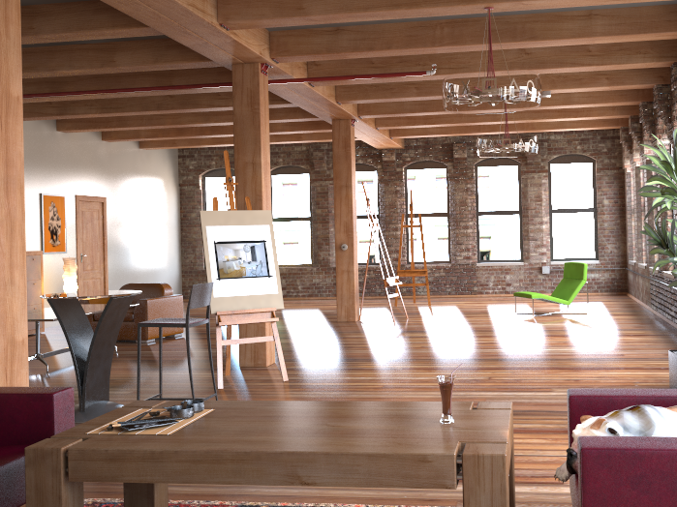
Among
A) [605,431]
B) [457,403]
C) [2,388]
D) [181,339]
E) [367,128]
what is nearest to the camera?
[605,431]

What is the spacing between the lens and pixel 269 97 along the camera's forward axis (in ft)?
38.5

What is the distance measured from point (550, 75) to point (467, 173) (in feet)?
21.3

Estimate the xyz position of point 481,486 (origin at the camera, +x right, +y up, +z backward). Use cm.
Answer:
(48, -78, -287)

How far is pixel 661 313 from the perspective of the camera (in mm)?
12266

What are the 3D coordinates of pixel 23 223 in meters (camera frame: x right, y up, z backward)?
(-1.68, 0.16, -4.70)

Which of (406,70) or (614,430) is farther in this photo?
(406,70)

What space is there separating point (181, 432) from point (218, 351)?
4.26m

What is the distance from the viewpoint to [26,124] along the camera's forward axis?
13264mm

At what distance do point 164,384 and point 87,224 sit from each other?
25.6ft

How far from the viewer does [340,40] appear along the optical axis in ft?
27.9

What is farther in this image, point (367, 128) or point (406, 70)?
point (367, 128)

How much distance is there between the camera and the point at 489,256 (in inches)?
689

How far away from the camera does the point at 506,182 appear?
17400 millimetres

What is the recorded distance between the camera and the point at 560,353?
29.3 feet

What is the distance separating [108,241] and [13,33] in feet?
37.3

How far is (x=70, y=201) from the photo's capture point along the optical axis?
14.4 m

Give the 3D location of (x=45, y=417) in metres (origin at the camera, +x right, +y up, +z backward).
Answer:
(-1.37, -0.77, -4.14)

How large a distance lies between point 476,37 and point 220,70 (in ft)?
11.4

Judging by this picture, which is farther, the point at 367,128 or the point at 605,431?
the point at 367,128

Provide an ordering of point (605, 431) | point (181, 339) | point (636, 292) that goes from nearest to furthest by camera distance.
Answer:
point (605, 431)
point (181, 339)
point (636, 292)

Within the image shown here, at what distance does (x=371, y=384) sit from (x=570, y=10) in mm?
3976

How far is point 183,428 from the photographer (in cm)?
346
